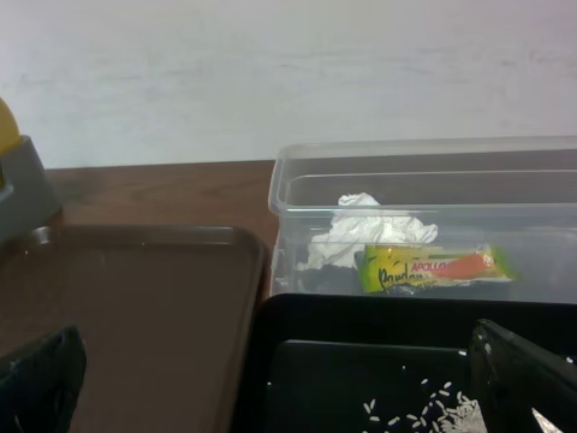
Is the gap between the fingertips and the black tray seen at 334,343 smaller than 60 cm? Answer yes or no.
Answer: yes
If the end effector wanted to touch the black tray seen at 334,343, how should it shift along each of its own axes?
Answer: 5.1 cm right, 14.5 cm down and 16.2 cm forward
